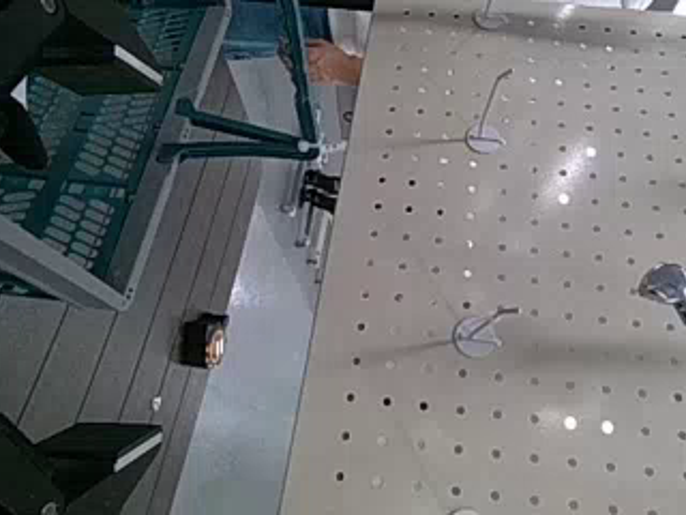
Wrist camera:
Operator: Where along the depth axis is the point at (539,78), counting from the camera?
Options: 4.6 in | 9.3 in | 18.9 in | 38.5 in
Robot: 18.9 in
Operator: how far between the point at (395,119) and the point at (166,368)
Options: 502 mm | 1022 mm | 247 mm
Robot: 502 mm
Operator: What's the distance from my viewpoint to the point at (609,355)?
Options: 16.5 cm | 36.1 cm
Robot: 36.1 cm
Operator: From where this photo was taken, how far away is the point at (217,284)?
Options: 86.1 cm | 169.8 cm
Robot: 86.1 cm
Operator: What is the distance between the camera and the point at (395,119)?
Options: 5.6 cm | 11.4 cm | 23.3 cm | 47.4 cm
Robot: 47.4 cm
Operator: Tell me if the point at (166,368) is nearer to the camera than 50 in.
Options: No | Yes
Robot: Yes
